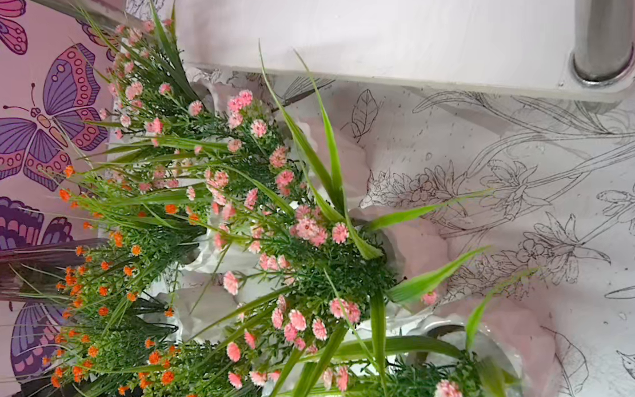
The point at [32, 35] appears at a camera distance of 70.0 cm.
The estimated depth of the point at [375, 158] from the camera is 37.0 cm.
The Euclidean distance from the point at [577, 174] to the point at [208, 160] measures 26.4 cm.
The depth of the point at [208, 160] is 28.9 cm.
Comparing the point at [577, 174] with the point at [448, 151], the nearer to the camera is the point at [577, 174].
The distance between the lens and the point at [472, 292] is 30.1 cm.
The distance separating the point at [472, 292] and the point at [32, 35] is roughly 80.9 cm.
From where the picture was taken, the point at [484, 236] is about 30.0 cm away.
